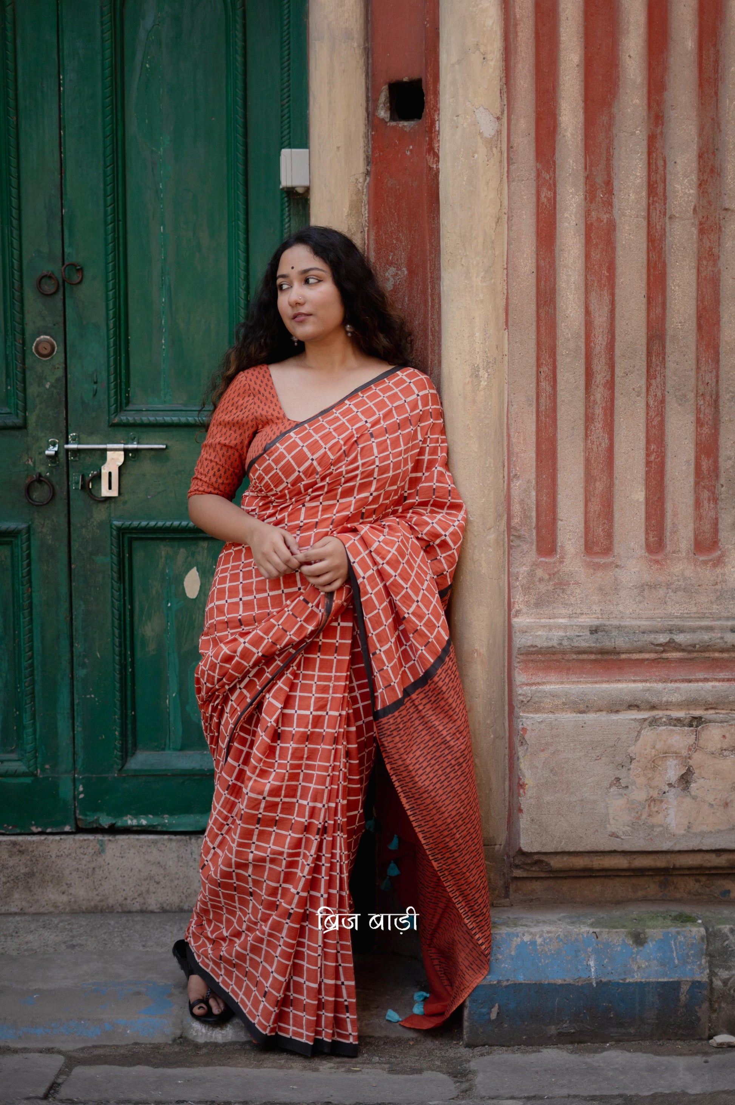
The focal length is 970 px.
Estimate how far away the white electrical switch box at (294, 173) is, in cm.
276.2
